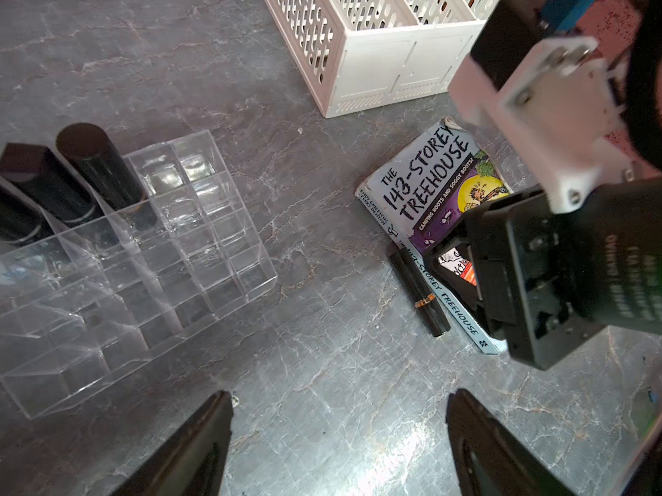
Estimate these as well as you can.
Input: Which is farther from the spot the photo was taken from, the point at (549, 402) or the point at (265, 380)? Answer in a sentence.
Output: The point at (549, 402) is further.
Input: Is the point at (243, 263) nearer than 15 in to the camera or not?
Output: yes
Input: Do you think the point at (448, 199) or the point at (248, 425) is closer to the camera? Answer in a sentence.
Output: The point at (248, 425) is in front.
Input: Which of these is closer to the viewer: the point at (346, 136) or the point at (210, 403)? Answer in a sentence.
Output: The point at (210, 403) is nearer.
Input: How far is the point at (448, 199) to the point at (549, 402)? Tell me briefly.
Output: Straight line: 8.3 in.
